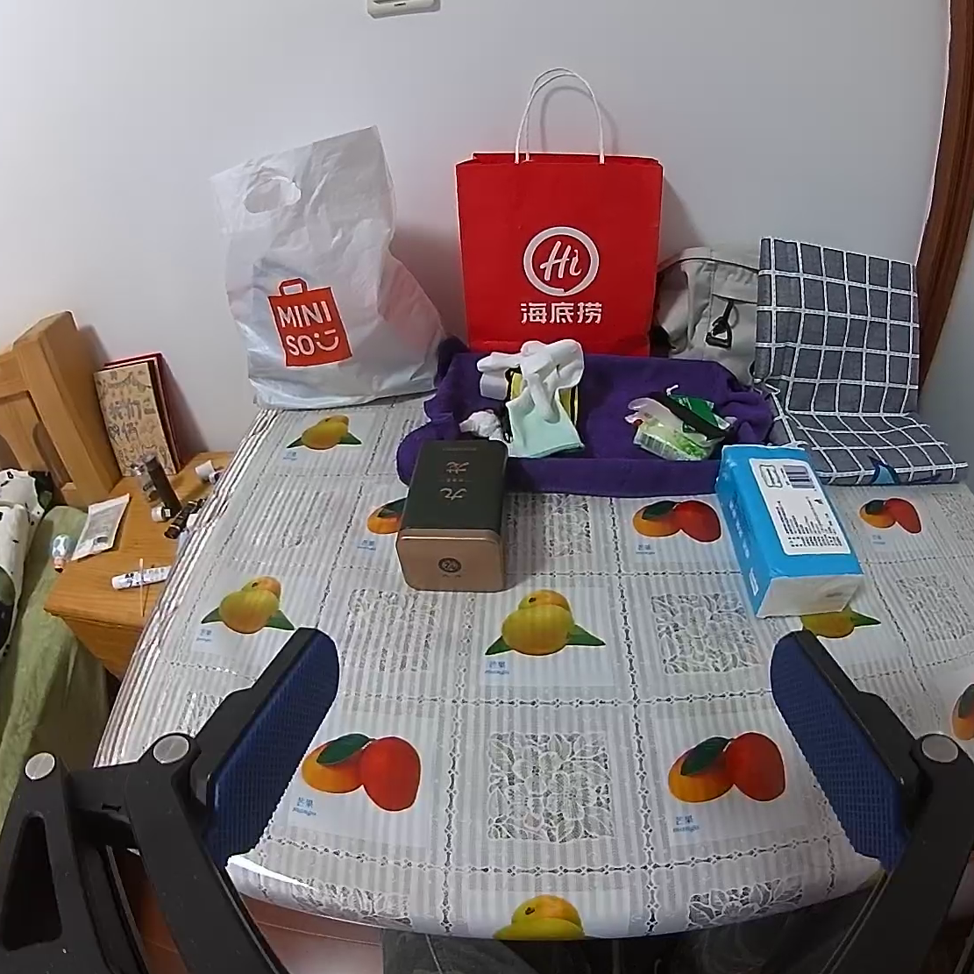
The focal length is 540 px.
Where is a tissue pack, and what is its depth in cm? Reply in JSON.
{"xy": [788, 528], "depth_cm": 40.8}
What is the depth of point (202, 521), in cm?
47.6
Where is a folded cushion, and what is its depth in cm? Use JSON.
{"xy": [841, 330], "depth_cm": 58.5}
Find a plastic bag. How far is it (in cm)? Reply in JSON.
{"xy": [319, 287], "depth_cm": 48.9}
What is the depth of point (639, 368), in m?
0.654
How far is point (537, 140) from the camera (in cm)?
58.8
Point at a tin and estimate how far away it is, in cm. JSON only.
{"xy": [452, 515], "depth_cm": 40.6}
